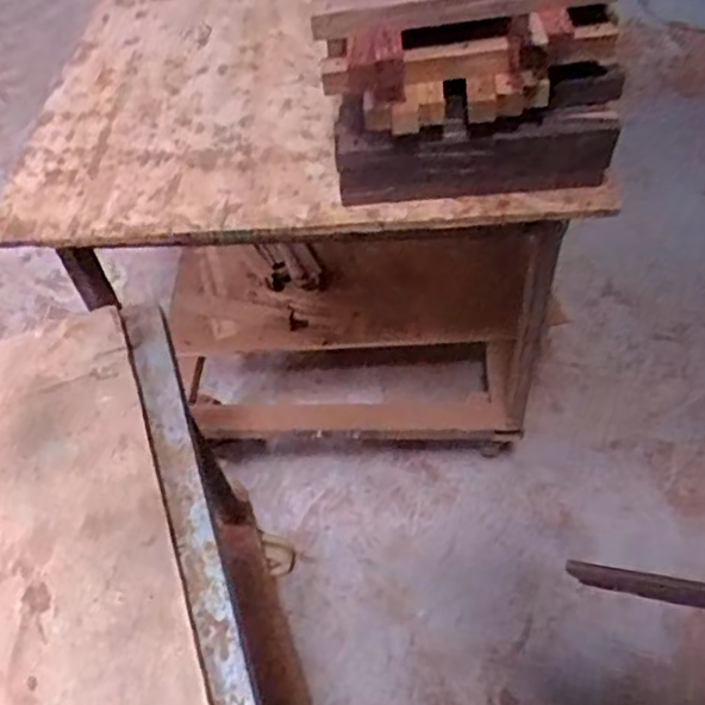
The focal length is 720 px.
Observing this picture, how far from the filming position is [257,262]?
1.60 m

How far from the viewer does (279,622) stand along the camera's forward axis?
1196 mm

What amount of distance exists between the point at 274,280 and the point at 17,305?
2.349ft

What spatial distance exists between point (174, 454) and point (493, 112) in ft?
1.68

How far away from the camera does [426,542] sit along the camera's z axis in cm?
141.3

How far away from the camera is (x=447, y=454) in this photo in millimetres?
1503

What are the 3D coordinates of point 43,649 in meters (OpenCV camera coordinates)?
(-0.274, 0.264, 0.643)

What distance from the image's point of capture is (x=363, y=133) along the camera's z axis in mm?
827

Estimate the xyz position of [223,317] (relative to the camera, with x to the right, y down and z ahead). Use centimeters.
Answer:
(-26.7, -7.3, 150.0)

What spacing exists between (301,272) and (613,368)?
2.374 feet

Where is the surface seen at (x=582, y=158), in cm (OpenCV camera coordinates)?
(28.3, -23.8, 89.1)

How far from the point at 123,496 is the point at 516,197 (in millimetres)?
580

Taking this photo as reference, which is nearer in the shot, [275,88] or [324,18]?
[324,18]

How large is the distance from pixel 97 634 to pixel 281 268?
3.273ft

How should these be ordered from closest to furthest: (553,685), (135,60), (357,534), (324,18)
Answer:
(324,18) → (135,60) → (553,685) → (357,534)

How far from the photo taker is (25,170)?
1.01 metres

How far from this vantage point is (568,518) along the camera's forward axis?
142.8 cm

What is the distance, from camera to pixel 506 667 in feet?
4.17

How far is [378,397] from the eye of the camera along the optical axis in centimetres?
161.5

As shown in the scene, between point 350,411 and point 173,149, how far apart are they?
0.57 m

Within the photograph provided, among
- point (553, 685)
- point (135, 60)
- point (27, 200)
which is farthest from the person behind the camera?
point (553, 685)

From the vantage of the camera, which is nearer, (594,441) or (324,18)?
(324,18)

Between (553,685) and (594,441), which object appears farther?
(594,441)
